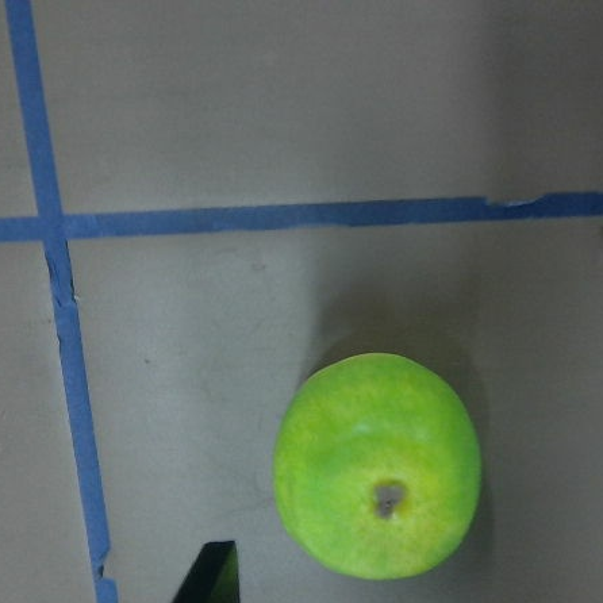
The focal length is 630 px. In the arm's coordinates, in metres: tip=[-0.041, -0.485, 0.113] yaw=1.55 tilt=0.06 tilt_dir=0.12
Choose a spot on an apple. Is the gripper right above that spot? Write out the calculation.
Apple: at (377, 456)
Spot straight below the gripper: (415, 482)
Offset right in the picture ~ -0.012 m
Offset up in the picture ~ 0.009 m
Picture right, in the arm's axes = (cos(yaw), sin(yaw)) = (cos(1.55), sin(1.55)) = (0.021, 1.000)
Picture up, in the arm's axes = (-sin(yaw), cos(yaw)) = (-1.000, 0.021)
Move = offset right * picture right + offset up * picture up = -0.012 * (0.021, 1.000) + 0.009 * (-1.000, 0.021) = (-0.009, -0.012) m
Goal = tip + move = (-0.041, -0.485) + (-0.009, -0.012) = (-0.050, -0.497) m
Length of the move = sqrt((-0.009)**2 + (-0.012)**2) = 0.015 m
Lined up (within 0.02 m)? 0.015 < 0.02, so yes
